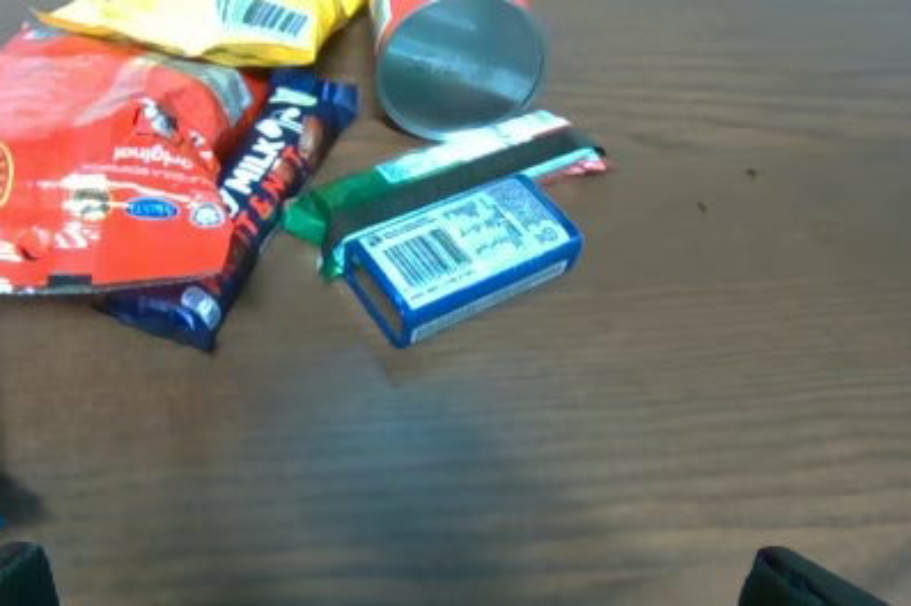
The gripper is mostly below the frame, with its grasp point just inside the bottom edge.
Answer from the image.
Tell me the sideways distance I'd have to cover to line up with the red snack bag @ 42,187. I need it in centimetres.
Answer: Left by 10 centimetres
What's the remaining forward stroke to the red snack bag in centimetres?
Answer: Roughly 14 centimetres
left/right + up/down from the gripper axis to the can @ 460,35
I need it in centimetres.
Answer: Right by 3 centimetres; up by 5 centimetres
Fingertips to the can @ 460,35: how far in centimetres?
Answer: Roughly 24 centimetres
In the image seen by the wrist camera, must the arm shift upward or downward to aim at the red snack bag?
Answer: Up
